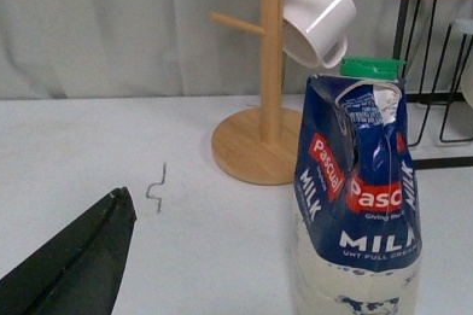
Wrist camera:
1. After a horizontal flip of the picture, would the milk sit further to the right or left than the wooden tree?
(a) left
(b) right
(a)
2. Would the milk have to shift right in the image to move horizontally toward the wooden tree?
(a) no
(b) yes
(a)
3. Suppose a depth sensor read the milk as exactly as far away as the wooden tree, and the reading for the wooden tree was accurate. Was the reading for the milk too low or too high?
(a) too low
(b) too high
(b)
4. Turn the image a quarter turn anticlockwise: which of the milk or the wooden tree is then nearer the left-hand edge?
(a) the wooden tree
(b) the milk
(a)
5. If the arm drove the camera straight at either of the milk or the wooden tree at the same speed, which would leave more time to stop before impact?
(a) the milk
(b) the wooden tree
(b)
